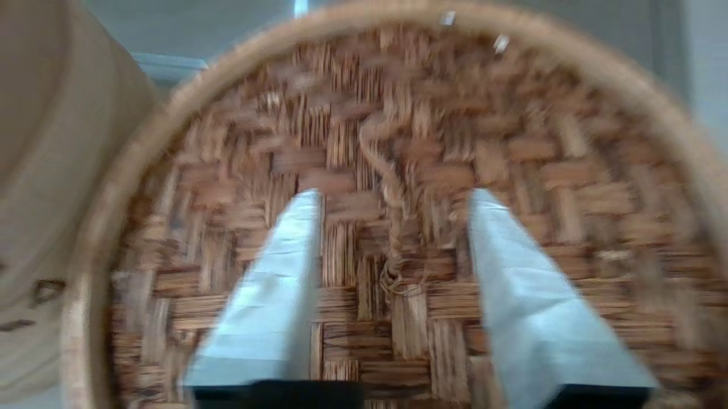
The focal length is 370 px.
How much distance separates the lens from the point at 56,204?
0.568 ft

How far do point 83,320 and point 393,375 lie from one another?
5.11 inches

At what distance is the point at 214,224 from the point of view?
163 millimetres

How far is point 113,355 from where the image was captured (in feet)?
0.481

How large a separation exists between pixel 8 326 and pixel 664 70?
0.458 m

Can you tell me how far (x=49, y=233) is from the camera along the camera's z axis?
17.3 centimetres

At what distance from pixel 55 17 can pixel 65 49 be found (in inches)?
0.70

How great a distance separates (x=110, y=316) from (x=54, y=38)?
0.139 meters

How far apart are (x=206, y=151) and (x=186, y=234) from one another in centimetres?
4.3

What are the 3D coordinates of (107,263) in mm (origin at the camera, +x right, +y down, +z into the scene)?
(-116, 26, 163)

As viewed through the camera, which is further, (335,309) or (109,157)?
(109,157)

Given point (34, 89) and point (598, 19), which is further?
point (598, 19)

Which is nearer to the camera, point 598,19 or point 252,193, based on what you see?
point 252,193

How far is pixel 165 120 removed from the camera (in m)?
0.187

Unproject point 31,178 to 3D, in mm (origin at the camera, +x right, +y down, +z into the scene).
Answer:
(-149, -12, 161)

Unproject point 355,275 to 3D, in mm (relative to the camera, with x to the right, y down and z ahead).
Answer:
(-4, 28, 144)

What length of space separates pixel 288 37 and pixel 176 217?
10.9cm

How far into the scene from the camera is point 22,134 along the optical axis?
0.155 m

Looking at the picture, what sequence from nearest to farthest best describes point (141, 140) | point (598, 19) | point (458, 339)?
point (458, 339) < point (141, 140) < point (598, 19)

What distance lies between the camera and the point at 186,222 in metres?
0.166

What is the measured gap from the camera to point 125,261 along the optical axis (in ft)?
0.535

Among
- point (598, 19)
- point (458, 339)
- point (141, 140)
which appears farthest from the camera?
point (598, 19)

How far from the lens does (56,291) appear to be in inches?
7.44
